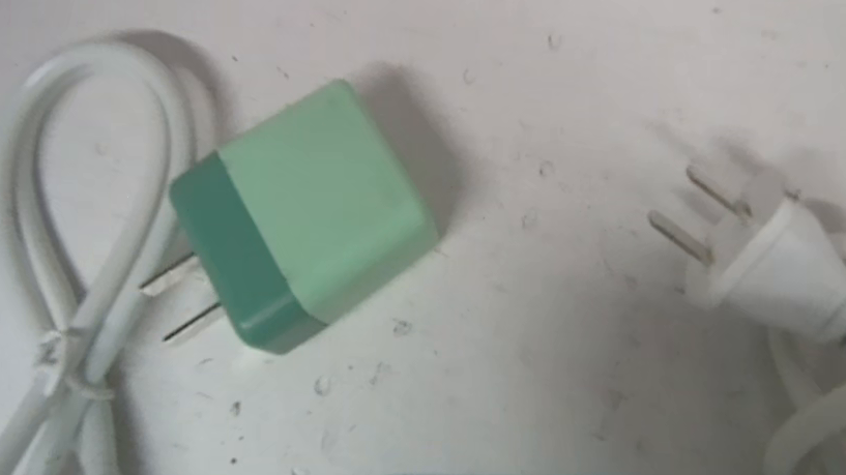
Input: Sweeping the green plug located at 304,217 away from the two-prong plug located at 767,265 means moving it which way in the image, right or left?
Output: left
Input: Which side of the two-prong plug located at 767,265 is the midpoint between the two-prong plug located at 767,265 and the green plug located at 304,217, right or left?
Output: left
